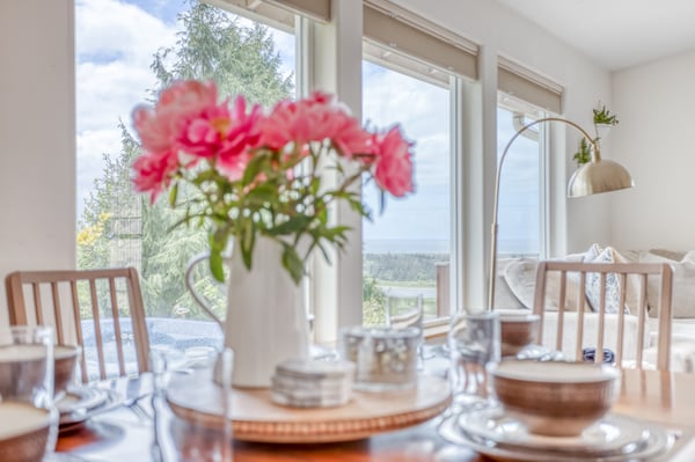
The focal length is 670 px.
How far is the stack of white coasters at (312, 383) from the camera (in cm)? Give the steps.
Edge pixels: (271, 382), (353, 384)
True span ≈ 11.4 cm
Span in the image = sqrt((353 - 271)^2 + (384 - 382)^2) = 82 px
Depth = focal length * true span / span in the image = 670 * 11.4 / 82 = 93.1 cm
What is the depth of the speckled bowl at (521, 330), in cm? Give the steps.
Edge pixels: (514, 310), (514, 355)
True span ≈ 9.3 cm
Span in the image = 355 - 310 = 45 px
Depth = focal length * true span / span in the image = 670 * 9.3 / 45 = 138.5 cm
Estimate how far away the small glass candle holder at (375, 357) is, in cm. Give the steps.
Edge pixels: (340, 343), (419, 343)
True span ≈ 12.2 cm
Span in the image = 419 - 340 = 79 px
Depth = focal length * true span / span in the image = 670 * 12.2 / 79 = 103.5 cm
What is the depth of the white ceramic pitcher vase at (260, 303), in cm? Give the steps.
Edge pixels: (236, 241), (252, 387)
True span ≈ 22.6 cm
Span in the image = sqrt((252 - 236)^2 + (387 - 241)^2) = 147 px
Depth = focal length * true span / span in the image = 670 * 22.6 / 147 = 103.0 cm
